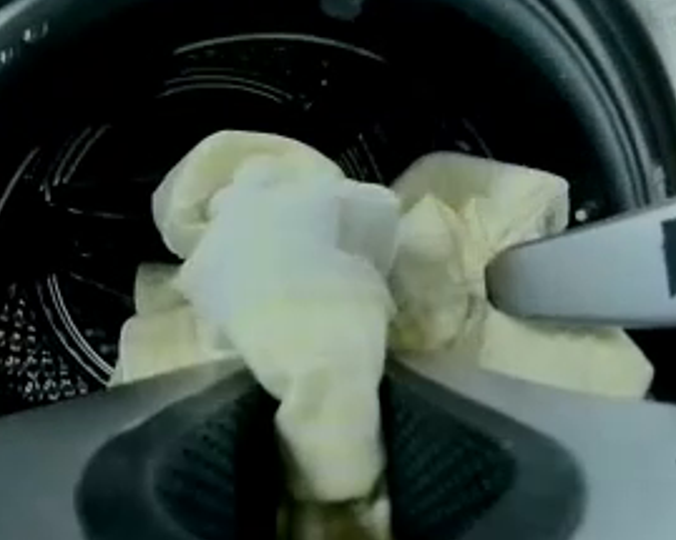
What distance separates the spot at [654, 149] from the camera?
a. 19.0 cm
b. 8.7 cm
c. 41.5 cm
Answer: a
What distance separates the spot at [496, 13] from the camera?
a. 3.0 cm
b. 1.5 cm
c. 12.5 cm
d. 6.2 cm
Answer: c
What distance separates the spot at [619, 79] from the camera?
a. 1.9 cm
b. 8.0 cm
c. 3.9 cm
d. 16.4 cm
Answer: d
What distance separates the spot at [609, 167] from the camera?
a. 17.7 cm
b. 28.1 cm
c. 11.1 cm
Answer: a
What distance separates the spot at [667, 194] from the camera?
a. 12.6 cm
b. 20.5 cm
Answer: b
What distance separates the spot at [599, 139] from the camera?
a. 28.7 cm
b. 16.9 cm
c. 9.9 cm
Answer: b
